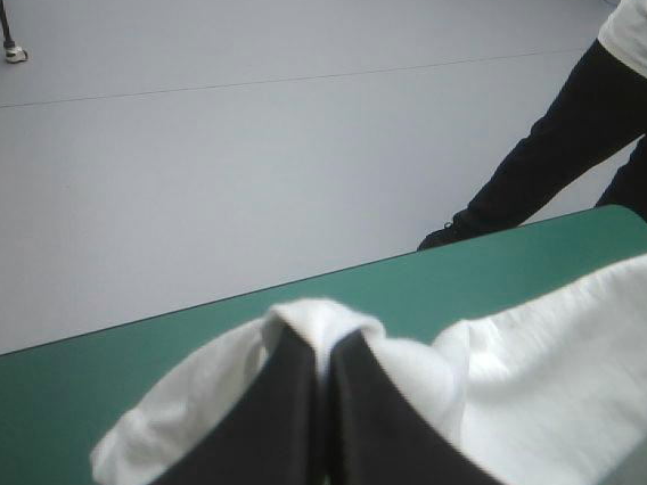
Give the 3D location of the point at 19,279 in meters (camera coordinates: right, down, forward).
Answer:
(-0.790, 0.095, 1.483)

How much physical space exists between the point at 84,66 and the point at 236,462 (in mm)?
2434

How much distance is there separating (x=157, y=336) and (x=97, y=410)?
0.291 ft

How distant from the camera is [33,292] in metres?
1.465

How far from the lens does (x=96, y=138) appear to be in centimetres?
191.6

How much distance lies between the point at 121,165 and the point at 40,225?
33.9 centimetres

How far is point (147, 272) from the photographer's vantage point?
155.9cm

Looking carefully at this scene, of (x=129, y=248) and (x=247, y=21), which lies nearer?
(x=129, y=248)

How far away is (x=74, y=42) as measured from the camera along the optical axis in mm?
2305

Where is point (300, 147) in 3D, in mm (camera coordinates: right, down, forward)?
(-87, -353, 2067)

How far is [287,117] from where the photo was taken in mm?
2187

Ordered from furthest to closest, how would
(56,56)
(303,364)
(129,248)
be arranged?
(56,56)
(129,248)
(303,364)

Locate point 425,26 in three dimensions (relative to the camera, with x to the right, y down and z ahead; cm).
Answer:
(54.4, -115.4, 296.1)

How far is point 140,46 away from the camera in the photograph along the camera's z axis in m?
2.368

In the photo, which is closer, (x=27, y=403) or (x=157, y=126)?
(x=27, y=403)

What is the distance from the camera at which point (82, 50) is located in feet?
7.460

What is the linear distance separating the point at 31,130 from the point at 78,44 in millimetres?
595

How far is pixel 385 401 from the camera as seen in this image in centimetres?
8.5

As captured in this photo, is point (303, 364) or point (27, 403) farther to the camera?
point (27, 403)

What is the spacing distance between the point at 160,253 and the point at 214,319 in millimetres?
1078

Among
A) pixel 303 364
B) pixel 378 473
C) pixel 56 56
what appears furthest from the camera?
pixel 56 56

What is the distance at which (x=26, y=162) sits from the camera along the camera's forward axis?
1.787 metres

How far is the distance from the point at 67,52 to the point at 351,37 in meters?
1.296
